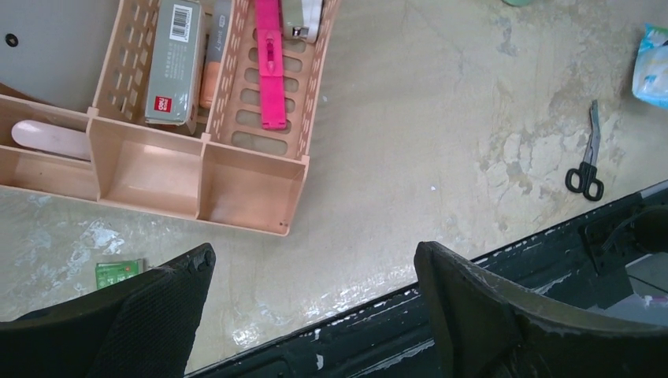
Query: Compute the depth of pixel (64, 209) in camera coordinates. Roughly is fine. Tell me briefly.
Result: Roughly 12 inches from the viewpoint.
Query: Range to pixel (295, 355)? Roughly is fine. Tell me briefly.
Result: It's roughly 14 inches from the lens.
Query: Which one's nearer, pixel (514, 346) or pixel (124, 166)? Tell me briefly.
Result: Pixel (514, 346) is closer to the camera.
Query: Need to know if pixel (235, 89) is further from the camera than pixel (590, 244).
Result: No.
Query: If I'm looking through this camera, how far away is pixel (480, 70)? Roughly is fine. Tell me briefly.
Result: The camera is 17 inches from pixel (480, 70).
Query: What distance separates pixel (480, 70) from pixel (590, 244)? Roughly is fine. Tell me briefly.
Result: Approximately 11 inches.
